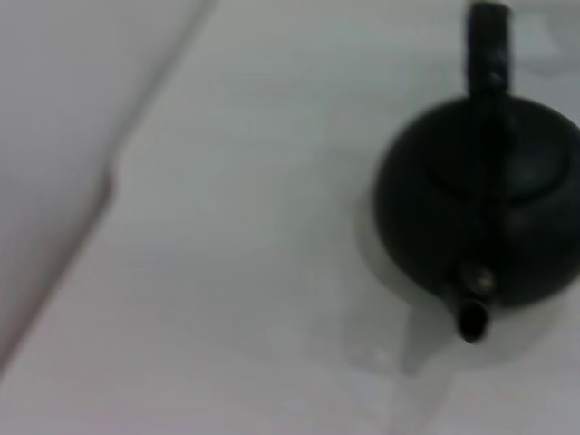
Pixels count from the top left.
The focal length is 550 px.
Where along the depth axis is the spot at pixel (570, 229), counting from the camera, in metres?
0.286 metres.
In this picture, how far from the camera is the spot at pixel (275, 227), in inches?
16.2 inches.
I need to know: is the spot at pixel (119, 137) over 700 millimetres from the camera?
No.
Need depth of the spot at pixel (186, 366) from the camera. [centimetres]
35.9 centimetres.
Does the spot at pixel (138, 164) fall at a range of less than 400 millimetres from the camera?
No.
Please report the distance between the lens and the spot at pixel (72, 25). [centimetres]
43.2 centimetres.
